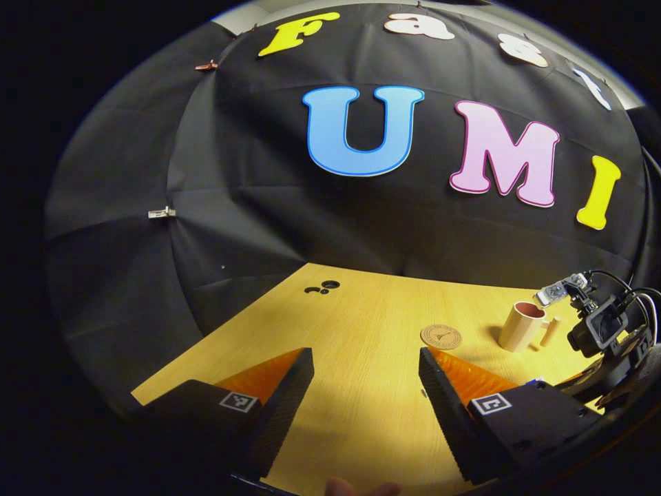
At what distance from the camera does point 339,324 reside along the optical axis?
45.3cm

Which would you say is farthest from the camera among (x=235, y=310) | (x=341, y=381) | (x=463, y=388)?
(x=235, y=310)

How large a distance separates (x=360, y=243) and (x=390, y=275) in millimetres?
160

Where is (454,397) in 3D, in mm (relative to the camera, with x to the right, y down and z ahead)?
(54, 81, 69)

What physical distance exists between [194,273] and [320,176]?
0.563 meters

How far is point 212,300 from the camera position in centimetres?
71.2

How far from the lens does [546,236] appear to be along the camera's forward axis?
1.429 ft

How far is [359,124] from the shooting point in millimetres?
498

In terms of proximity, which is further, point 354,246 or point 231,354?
point 354,246

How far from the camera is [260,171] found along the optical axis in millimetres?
639

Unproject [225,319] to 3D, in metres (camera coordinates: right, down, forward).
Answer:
(-0.416, 0.304, 0.743)

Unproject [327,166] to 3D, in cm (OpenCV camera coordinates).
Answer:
(-1.6, -25.4, 57.1)

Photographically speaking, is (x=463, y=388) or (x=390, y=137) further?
(x=390, y=137)

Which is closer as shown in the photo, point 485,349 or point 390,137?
point 485,349

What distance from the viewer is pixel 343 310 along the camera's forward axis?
511 mm

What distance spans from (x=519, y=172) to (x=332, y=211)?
1.880ft

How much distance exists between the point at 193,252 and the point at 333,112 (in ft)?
2.162

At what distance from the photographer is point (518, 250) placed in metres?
0.499

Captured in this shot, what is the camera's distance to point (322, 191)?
627 mm

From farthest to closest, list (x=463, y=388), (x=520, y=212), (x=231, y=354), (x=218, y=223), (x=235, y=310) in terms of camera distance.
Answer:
(x=235, y=310) > (x=218, y=223) > (x=520, y=212) > (x=231, y=354) > (x=463, y=388)

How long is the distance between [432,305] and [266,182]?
2.084 feet

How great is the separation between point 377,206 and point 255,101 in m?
0.571

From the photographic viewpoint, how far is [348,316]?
1.594 ft
